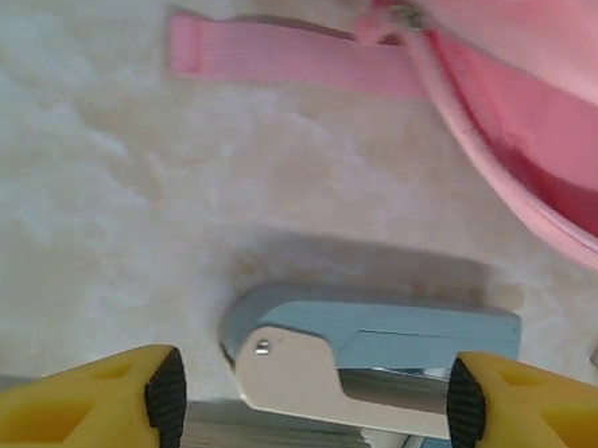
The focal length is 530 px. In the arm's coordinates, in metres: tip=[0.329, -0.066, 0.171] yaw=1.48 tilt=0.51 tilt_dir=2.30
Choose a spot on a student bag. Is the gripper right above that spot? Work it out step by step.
Student bag: pixel (591, 16)
Going straight down, the gripper lands at: (192, 227)
Offset right in the picture ≈ 0.102 m
Offset up in the picture ≈ 0.079 m
Picture right, in the arm's axes = (cos(yaw), sin(yaw)) = (cos(1.48), sin(1.48)) = (0.091, 0.996)
Picture up, in the arm's axes = (-sin(yaw), cos(yaw)) = (-0.996, 0.091)
Move = offset right × picture right + offset up × picture up = 0.102 × (0.091, 0.996) + 0.079 × (-0.996, 0.091) = (-0.069, 0.109) m
New position = tip + move = (0.329, -0.066) + (-0.069, 0.109) = (0.260, 0.043) m
Distance to move = √((-0.069)² + 0.109²) = 0.129 m
Lined up (within 0.02 m)? 0.129 ≥ 0.02, so no
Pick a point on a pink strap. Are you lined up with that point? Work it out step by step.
Pink strap: pixel (283, 57)
Going straight down, the gripper lands at: (192, 227)
Offset right in the picture ≈ 0.042 m
Offset up in the picture ≈ 0.078 m
Picture right, in the arm's axes = (cos(yaw), sin(yaw)) = (cos(1.48), sin(1.48)) = (0.091, 0.996)
Picture up, in the arm's axes = (-sin(yaw), cos(yaw)) = (-0.996, 0.091)
Move = offset right × picture right + offset up × picture up = 0.042 × (0.091, 0.996) + 0.078 × (-0.996, 0.091) = (-0.074, 0.049) m
New position = tip + move = (0.329, -0.066) + (-0.074, 0.049) = (0.255, -0.017) m
Distance to move = √((-0.074)² + 0.049²) = 0.089 m
Lined up (within 0.02 m)? 0.089 ≥ 0.02, so no
